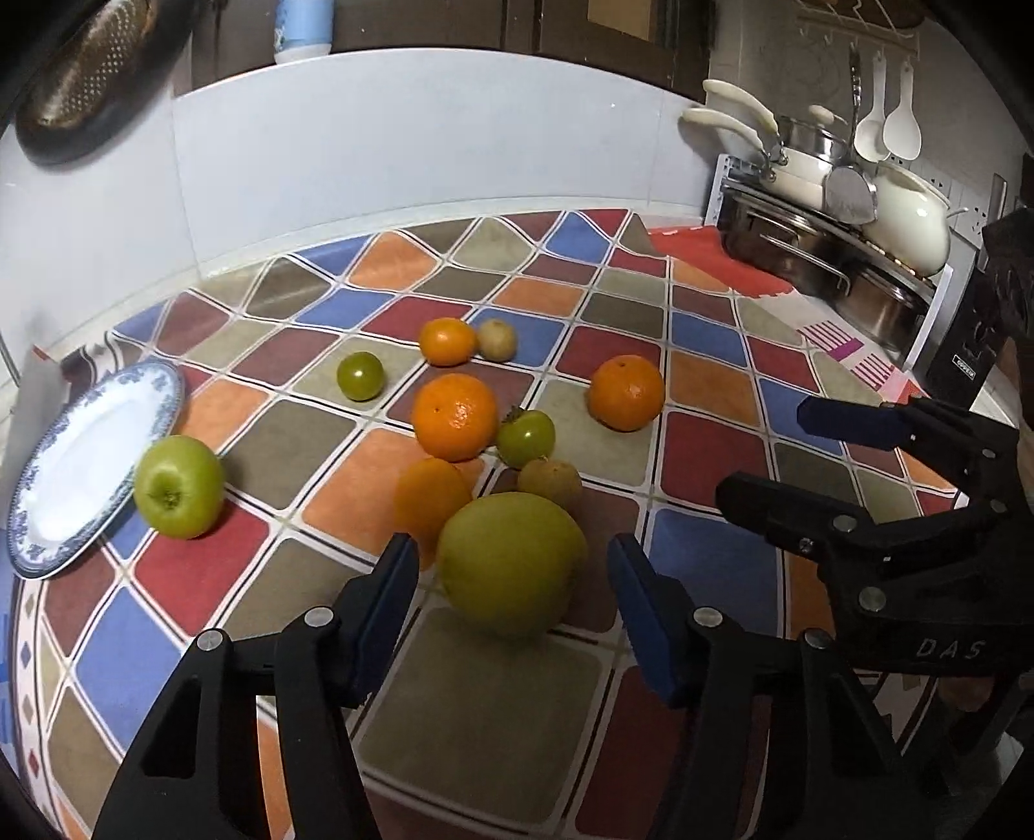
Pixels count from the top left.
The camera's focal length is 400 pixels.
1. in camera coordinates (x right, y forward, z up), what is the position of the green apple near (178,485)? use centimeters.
(-14.4, 12.5, -2.0)
